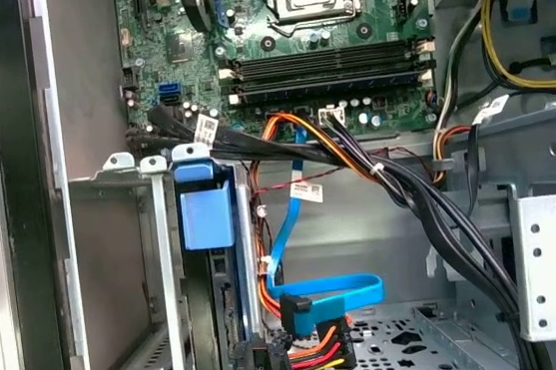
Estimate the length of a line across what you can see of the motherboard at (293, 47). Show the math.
Real size ≈ 23.9 cm
Opposite edges: (121, 47), (433, 47)
Size in the image = 433 − 121 = 312 px
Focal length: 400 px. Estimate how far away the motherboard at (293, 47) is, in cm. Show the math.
Depth = focal length × real size ÷ size in the image = 400 × 23.9 ÷ 312 = 30.6 cm
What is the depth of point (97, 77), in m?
0.278
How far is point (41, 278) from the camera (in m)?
0.171
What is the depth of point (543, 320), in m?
0.164
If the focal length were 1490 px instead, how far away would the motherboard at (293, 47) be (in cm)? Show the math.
Depth = focal length × real size ÷ size in the image = 1490 × 23.9 ÷ 312 = 114.1 cm
